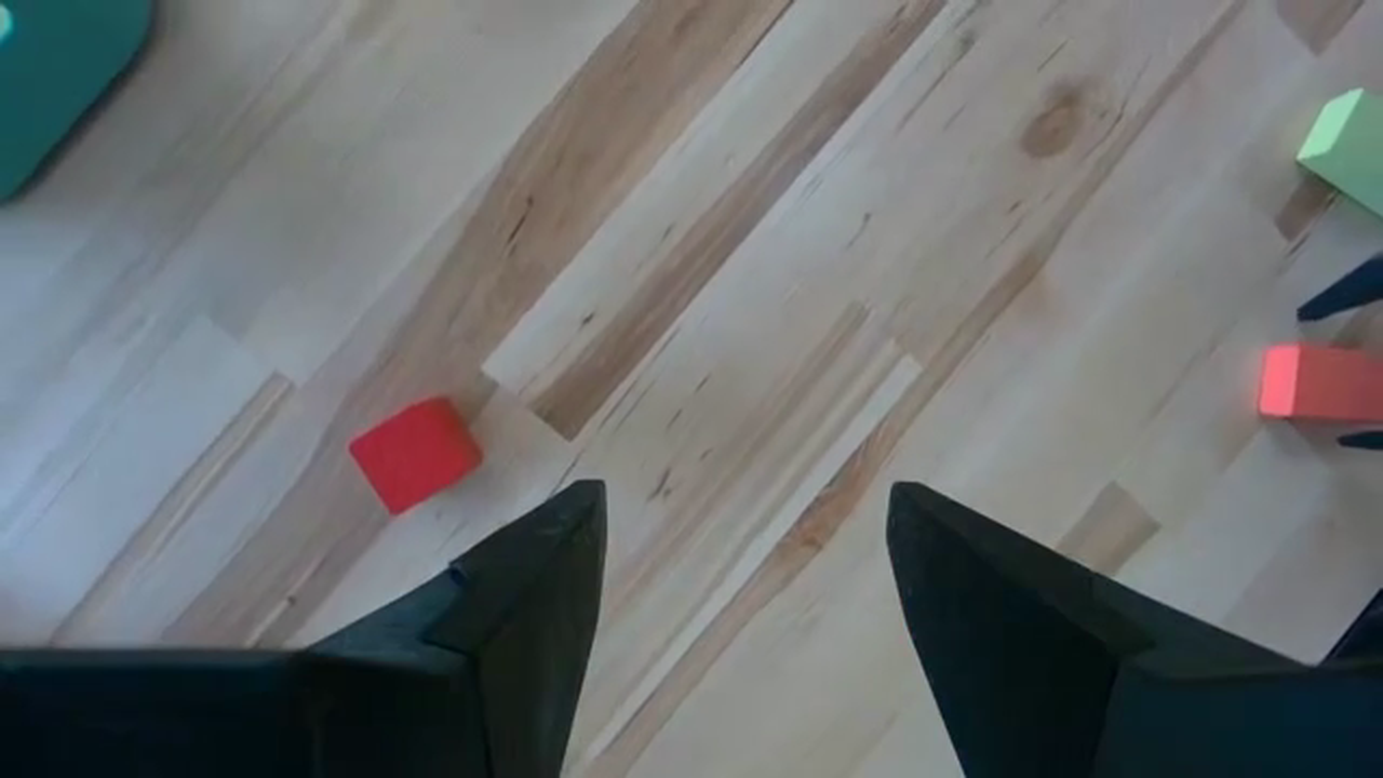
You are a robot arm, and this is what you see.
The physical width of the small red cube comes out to 0.036 metres.
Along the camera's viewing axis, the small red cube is 0.229 metres out.
